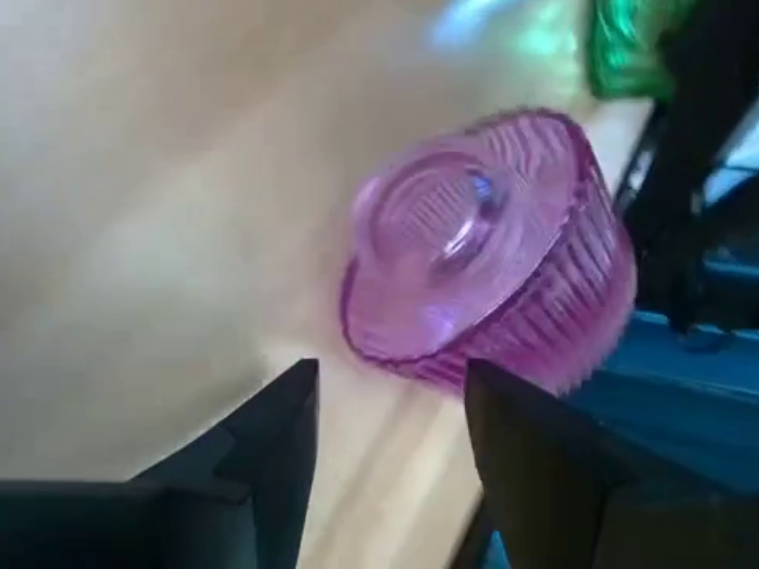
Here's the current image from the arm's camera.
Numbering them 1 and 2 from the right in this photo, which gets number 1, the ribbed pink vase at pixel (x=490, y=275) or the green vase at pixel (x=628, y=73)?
the green vase

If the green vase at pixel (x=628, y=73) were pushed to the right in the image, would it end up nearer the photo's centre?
no

